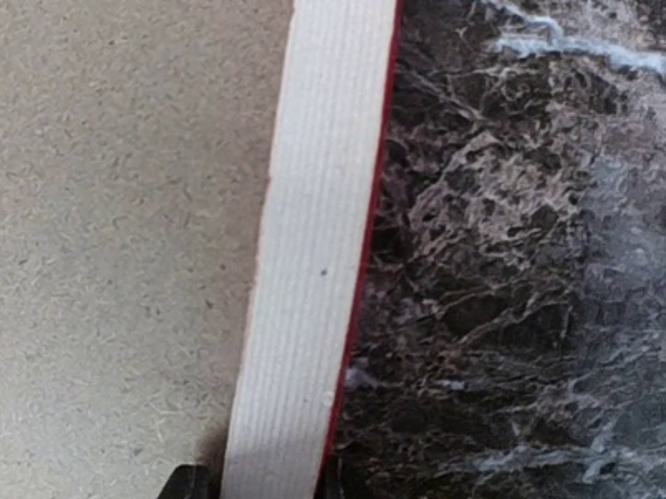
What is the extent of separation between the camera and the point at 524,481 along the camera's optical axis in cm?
10.1

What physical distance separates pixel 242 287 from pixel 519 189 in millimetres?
54

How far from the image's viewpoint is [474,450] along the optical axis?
0.102 metres

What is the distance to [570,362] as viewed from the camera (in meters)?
0.099

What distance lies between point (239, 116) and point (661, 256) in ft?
0.276

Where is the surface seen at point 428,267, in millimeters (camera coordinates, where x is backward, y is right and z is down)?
(-101, 17, 3)

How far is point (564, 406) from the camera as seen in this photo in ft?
0.326

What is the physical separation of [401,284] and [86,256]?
6.2 centimetres

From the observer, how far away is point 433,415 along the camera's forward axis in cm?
10.2

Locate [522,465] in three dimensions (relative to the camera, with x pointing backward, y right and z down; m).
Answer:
(-0.101, 0.037, 0.042)

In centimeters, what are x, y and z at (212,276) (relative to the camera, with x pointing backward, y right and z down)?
(-10.5, -2.3, 0.5)

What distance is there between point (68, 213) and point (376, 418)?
7.3 centimetres

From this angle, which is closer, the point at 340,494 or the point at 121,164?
the point at 340,494

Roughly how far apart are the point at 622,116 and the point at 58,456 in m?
0.133

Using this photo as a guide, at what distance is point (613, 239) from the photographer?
9.6cm

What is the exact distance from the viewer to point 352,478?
8.7 cm

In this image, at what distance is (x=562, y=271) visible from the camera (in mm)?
98

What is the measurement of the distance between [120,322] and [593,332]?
91mm

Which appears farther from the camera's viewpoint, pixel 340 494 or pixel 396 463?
pixel 396 463

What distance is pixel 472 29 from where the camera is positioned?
0.315 ft
